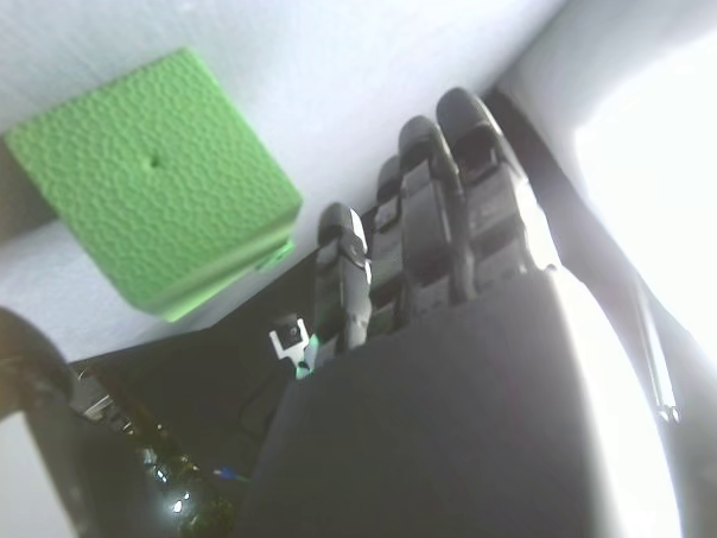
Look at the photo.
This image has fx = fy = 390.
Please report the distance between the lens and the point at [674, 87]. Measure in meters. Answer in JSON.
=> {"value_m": 0.365}
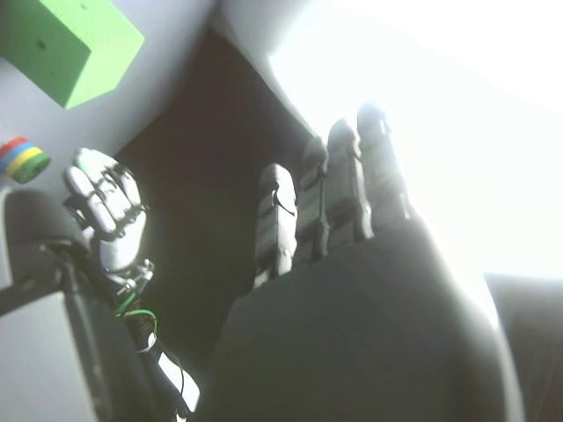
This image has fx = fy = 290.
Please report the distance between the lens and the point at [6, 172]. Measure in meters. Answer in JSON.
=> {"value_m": 0.308}
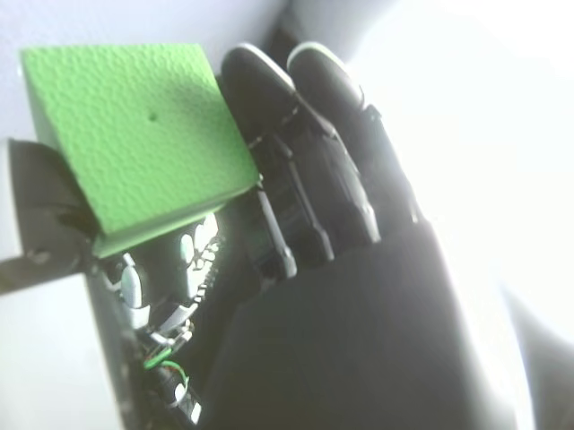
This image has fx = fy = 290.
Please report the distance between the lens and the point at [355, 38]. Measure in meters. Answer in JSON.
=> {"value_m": 0.379}
